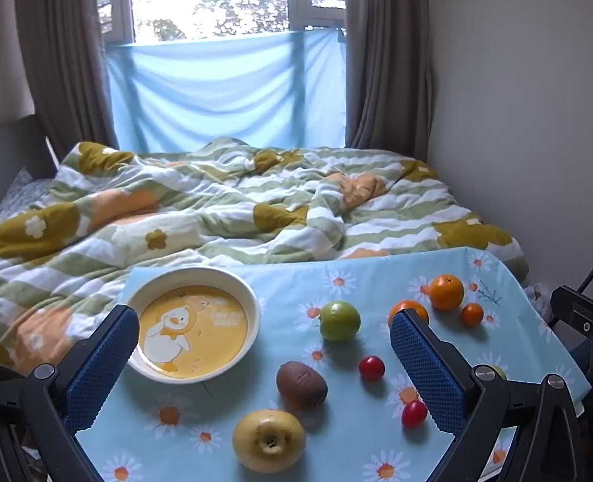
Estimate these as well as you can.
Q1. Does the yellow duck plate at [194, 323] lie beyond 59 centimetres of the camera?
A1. no

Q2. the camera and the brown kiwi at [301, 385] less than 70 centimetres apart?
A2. yes

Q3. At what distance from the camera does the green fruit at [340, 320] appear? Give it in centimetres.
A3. 35.9 centimetres

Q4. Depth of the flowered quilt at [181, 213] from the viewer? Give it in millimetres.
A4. 864 millimetres

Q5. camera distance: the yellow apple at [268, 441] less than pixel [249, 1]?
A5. yes

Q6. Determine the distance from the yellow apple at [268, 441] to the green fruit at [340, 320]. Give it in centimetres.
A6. 17.4 centimetres

